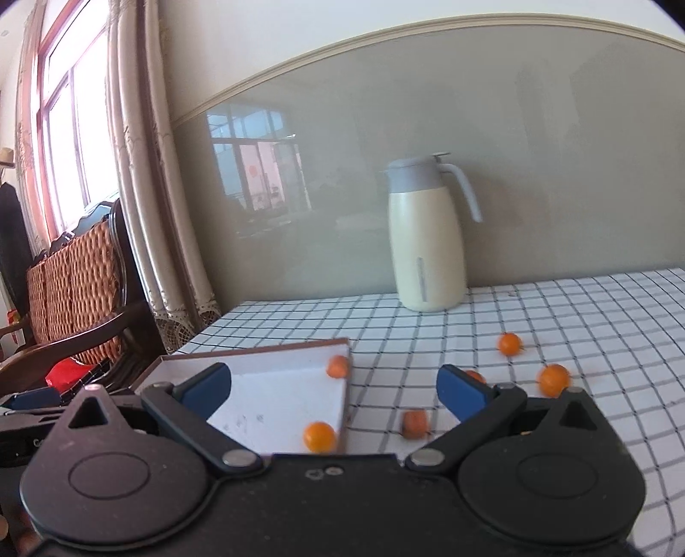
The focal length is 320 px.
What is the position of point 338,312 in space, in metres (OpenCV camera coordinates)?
(0.007, 0.044, 0.637)

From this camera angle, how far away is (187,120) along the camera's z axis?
0.724m

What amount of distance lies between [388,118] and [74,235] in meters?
1.347

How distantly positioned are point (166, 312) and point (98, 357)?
0.465 m

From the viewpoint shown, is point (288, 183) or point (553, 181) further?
point (288, 183)

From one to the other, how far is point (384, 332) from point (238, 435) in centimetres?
29.0

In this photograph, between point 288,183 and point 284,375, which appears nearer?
point 284,375

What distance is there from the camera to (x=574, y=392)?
0.234ft

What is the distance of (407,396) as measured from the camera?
0.361 meters

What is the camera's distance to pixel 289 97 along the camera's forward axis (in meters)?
0.618

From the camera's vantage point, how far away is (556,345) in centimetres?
36.4

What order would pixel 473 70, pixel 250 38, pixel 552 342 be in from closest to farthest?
pixel 552 342 < pixel 473 70 < pixel 250 38

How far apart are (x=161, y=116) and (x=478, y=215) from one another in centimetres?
78.9

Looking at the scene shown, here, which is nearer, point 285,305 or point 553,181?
point 553,181

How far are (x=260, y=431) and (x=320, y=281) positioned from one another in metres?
0.448

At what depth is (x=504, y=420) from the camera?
67 mm

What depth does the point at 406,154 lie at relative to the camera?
58.1 cm

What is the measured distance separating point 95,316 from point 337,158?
945 mm

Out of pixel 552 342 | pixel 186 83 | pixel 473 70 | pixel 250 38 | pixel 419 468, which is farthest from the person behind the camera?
pixel 186 83

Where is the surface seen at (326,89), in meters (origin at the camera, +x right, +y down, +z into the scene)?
(-0.019, -0.429, 0.584)

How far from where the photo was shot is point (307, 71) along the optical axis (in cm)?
58.1

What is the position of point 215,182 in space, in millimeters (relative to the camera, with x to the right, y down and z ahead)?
(-312, -282, 757)

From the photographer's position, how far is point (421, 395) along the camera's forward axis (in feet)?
1.174
